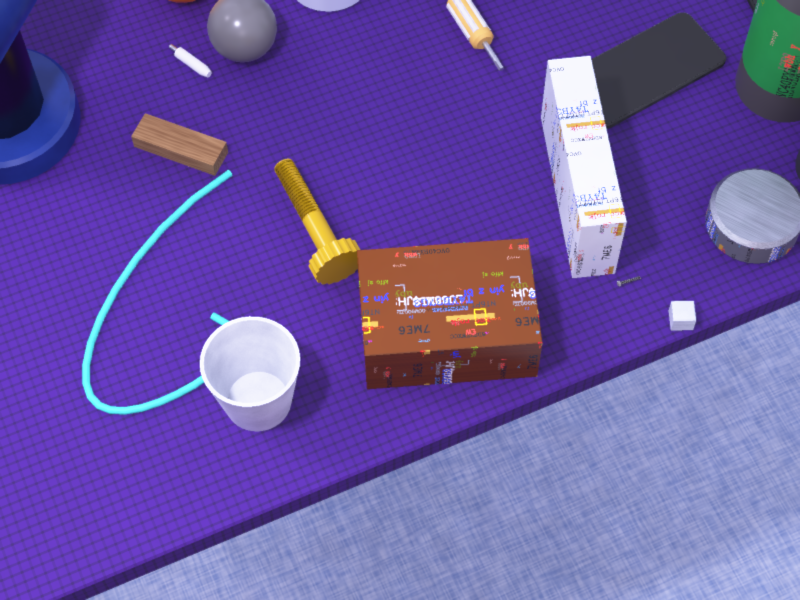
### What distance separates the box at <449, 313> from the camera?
Roughly 1.35 m.

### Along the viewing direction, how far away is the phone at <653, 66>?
Roughly 1.54 m.

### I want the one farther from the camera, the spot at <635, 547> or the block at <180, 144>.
The spot at <635, 547>.

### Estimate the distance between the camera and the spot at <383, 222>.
Roughly 1.47 m.

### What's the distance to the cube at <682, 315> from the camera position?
Roughly 1.40 m.

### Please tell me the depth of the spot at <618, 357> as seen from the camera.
Roughly 1.40 m.

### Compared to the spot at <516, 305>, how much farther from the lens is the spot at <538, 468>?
Roughly 0.98 m.

